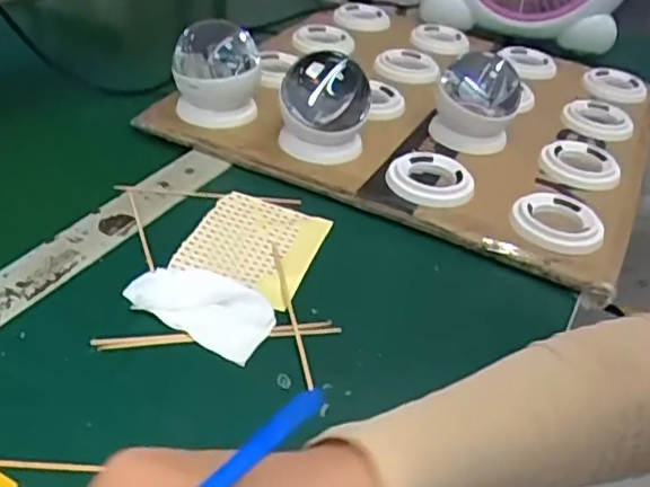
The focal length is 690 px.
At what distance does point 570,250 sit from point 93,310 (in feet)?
1.15

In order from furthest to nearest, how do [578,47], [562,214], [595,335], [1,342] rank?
[578,47], [562,214], [1,342], [595,335]

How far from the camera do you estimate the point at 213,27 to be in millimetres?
680

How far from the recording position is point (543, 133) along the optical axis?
71.4cm

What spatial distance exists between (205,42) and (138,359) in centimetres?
38.6

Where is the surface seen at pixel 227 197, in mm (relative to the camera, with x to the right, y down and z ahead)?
(-78, -37, 556)

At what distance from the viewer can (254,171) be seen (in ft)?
1.98

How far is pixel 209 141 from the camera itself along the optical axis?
618mm

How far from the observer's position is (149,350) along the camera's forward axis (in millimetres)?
417

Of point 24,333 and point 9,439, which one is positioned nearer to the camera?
point 9,439

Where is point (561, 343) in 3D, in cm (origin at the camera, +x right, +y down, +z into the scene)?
(10.9, 4.6, 32.0)

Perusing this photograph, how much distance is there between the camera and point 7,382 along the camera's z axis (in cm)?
38.5

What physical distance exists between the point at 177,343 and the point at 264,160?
223 mm

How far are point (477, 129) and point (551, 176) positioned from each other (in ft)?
0.26

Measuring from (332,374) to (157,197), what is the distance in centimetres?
22.9

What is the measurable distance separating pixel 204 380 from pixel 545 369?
0.666 feet

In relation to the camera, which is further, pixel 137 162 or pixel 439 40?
pixel 439 40

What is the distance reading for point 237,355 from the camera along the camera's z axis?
16.59 inches

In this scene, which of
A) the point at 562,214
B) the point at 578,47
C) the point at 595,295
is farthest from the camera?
the point at 578,47

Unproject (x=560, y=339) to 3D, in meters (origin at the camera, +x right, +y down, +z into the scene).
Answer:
(0.109, 0.045, 0.321)

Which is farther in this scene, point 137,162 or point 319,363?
point 137,162

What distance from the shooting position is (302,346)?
0.43 m

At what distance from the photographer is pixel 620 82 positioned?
0.85 m
